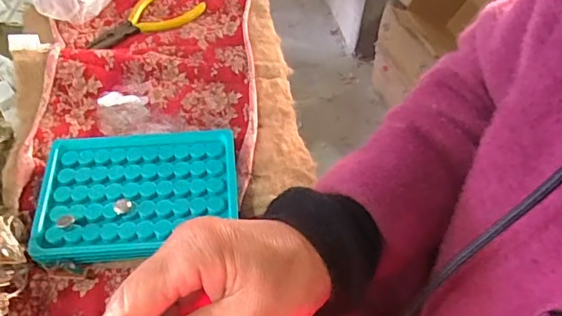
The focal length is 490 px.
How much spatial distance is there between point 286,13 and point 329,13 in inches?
5.49

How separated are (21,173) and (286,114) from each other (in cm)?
20.6

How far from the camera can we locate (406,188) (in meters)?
0.296

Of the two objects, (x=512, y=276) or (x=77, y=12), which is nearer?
(x=512, y=276)

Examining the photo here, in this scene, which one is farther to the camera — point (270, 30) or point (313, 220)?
point (270, 30)

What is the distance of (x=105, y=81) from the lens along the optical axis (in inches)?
16.44

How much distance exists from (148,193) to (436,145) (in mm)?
195

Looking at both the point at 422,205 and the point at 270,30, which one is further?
the point at 270,30

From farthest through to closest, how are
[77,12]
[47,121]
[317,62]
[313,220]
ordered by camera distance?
[317,62] > [77,12] > [47,121] > [313,220]

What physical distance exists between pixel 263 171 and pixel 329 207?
0.358 ft

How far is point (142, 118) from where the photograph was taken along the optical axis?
405 mm

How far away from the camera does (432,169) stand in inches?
12.27

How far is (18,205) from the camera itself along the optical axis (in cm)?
33.1

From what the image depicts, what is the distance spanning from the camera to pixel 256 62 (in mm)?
447

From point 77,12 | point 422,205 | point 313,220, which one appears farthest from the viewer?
point 77,12

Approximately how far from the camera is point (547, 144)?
0.268 m

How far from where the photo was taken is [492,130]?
11.73 inches

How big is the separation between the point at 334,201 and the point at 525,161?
0.108 meters

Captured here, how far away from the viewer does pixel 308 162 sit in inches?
15.24

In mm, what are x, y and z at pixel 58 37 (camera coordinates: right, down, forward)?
(-207, -112, 457)

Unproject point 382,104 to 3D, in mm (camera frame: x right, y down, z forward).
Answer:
(279, -149, 1373)

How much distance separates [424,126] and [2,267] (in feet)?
0.924

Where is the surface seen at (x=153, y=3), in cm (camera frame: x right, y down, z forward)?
(-12.8, -15.6, 49.7)
